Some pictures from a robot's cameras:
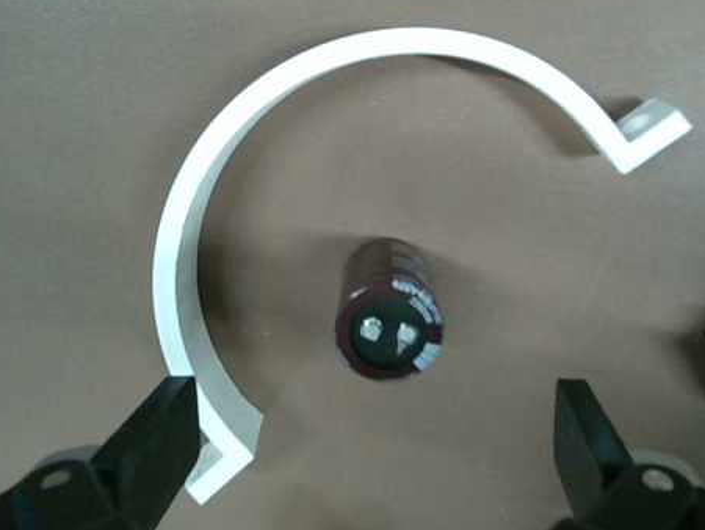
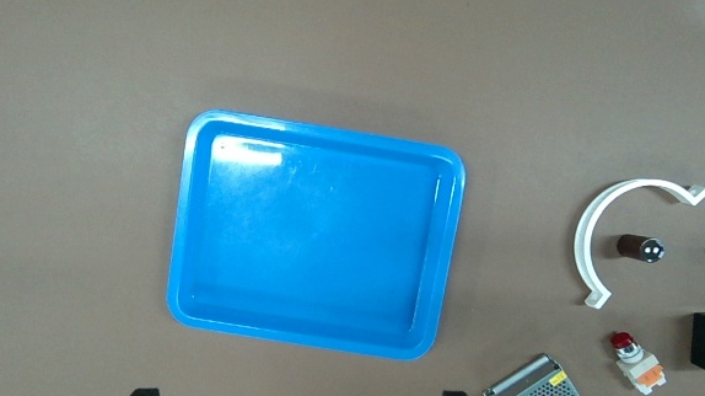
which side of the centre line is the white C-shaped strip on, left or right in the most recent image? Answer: Right
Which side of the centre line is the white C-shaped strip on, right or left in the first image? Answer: Left
